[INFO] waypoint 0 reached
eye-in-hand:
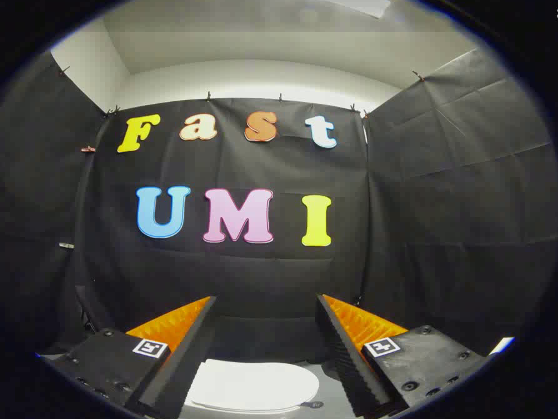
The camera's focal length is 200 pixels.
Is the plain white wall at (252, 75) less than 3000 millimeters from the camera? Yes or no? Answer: yes
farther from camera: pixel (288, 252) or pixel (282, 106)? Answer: pixel (282, 106)
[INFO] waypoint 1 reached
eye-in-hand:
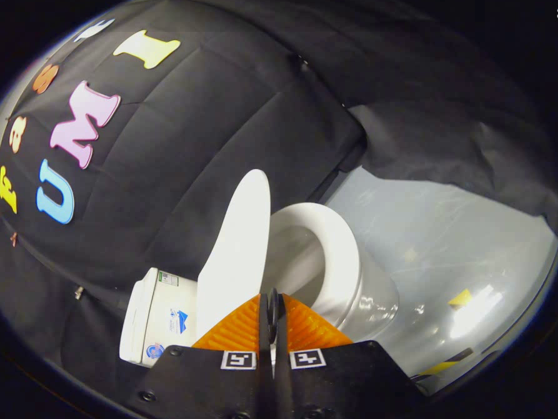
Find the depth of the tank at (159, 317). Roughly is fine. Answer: 379 millimeters
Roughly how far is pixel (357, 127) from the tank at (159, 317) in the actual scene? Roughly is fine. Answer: 1201 millimeters
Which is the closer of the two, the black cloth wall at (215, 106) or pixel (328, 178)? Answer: the black cloth wall at (215, 106)
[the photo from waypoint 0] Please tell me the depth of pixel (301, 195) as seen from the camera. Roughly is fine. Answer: 1098 millimeters
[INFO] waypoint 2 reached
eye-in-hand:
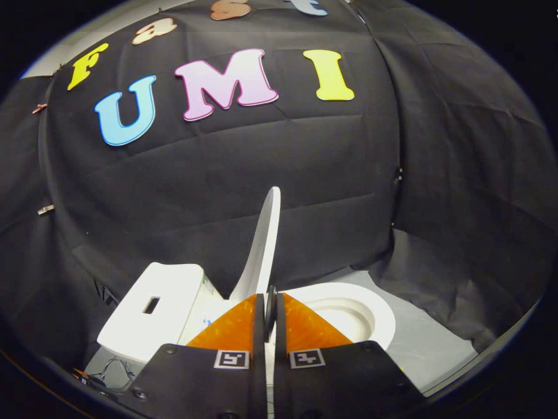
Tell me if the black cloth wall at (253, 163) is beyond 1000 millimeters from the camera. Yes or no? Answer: no
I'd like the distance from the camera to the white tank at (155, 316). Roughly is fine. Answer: 324 millimeters
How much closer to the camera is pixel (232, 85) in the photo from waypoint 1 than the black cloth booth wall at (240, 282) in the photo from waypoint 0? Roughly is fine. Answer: 377 millimeters
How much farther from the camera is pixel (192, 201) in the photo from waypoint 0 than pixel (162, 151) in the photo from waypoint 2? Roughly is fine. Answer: 332 millimeters
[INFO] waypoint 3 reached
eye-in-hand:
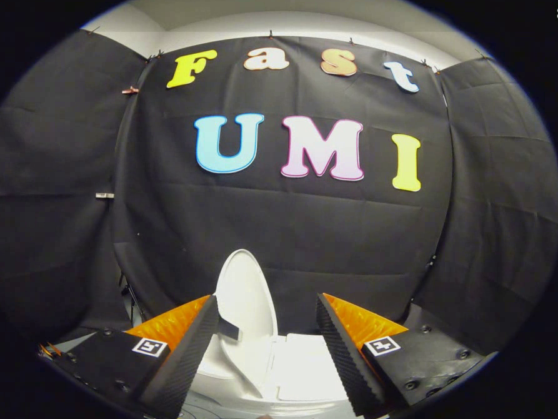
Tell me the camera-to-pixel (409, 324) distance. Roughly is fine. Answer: 942 millimeters
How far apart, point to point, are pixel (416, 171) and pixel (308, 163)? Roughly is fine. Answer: 560 millimeters
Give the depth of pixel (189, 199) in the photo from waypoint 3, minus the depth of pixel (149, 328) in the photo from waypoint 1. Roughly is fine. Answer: 597 millimeters
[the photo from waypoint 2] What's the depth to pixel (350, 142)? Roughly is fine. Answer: 774 millimeters
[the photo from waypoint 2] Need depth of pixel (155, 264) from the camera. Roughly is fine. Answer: 555 millimeters
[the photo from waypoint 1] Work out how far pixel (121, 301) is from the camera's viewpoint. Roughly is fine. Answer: 894 millimeters
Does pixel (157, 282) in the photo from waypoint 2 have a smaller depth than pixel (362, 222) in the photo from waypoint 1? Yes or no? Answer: yes
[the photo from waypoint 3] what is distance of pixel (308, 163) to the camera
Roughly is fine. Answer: 871 millimeters
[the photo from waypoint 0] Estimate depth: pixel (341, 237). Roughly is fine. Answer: 1070 millimeters
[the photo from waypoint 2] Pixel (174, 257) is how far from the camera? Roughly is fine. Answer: 902 millimeters
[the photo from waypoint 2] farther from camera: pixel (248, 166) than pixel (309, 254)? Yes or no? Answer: no
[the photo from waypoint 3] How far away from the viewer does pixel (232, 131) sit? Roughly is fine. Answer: 873 millimeters
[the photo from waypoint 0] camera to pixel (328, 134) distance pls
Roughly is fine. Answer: 1188 millimeters
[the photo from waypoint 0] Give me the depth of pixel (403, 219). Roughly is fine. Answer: 846 millimeters
